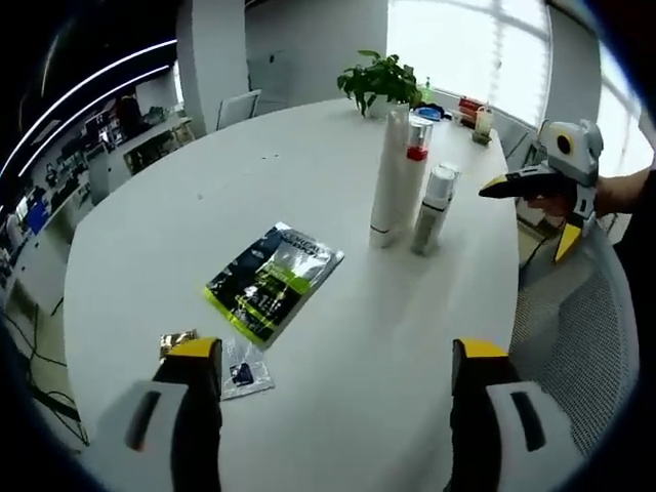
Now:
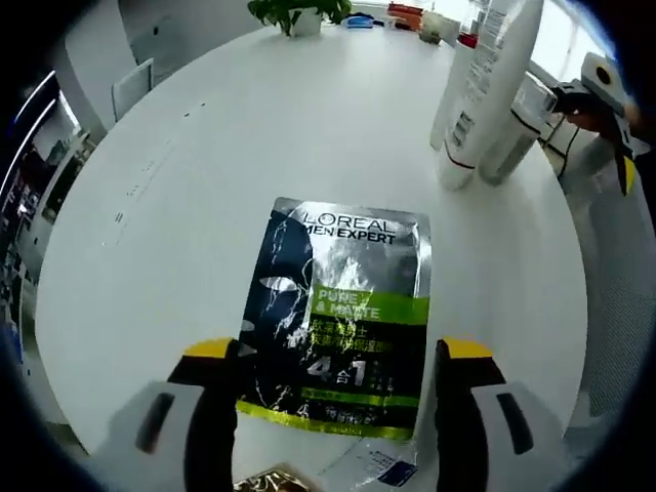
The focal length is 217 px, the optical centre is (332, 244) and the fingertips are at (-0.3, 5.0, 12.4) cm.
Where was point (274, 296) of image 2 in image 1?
[252, 257]
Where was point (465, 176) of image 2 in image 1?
[386, 239]
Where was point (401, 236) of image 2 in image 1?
[321, 256]
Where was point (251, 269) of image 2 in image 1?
[251, 244]
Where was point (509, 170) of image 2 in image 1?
[425, 243]
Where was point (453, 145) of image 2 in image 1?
[373, 214]
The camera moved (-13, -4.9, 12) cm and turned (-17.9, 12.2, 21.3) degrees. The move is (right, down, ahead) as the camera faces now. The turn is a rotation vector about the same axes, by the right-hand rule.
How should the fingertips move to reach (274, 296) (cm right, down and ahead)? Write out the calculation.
Match in image 1: (252, 257)
Lens distortion: small
With the camera's turn undone = (252, 257) rotated by (17.9, -12.2, -21.3) degrees = (193, 229)
Parallax in x = 193 - 274 = -81 px
Pixels from centre = 193 - 332 = -139 px
Depth = (focal length × move right - pixels from centre × move ahead) / parallax = (217 × (-13) - (-139) × 12) / (-81) = (-2821 - (-1668)) / (-81) = -1153 / (-81) = 14.2 cm
Right of the camera ≈ -4.0 cm
Down from the camera ≈ 3.6 cm
Offset = (right, down, depth) - fingertips = (-4.0, 3.6, 14.2) - (-0.3, 5.0, 12.4) = (-3.7, -1.4, 1.8) cm
Between the fingers? no
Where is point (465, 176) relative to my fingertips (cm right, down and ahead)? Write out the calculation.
Match in image 1: (386, 239)
Lens distortion: too large to triangulate
Estimated depth ≈ 15.0 cm
Right of the camera ≈ 11.2 cm
Down from the camera ≈ -5.7 cm
Offset = (right, down, depth) - fingertips = (11.2, -5.7, 15.0) - (-0.3, 5.0, 12.4) = (11.5, -10.7, 2.6) cm
Between the fingers? no
